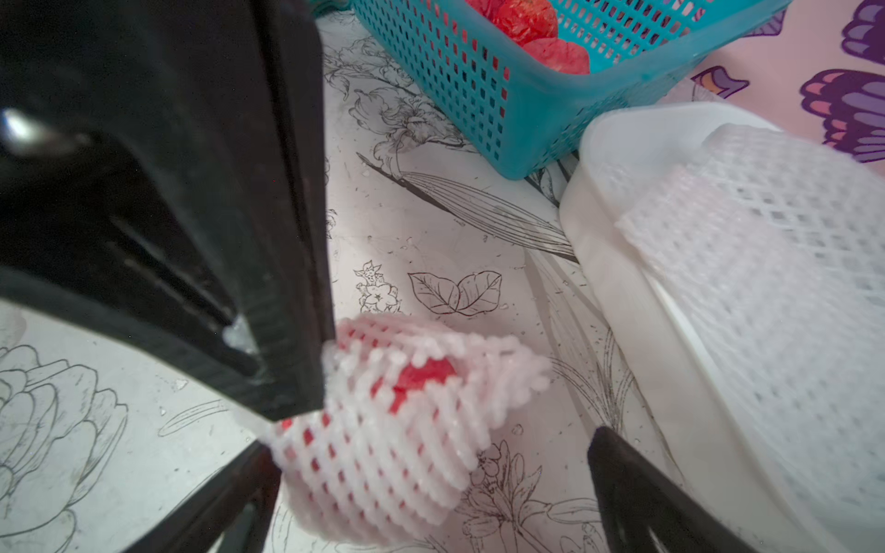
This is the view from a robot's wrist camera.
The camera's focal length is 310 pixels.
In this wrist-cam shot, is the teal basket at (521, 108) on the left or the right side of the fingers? Right.
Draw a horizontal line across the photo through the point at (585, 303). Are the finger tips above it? No.
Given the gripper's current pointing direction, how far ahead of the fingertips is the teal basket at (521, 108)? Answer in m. 0.151 m.
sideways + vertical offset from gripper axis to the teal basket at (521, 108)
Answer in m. Right 0.051 m and up 0.086 m.
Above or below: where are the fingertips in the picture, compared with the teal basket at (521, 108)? Below.
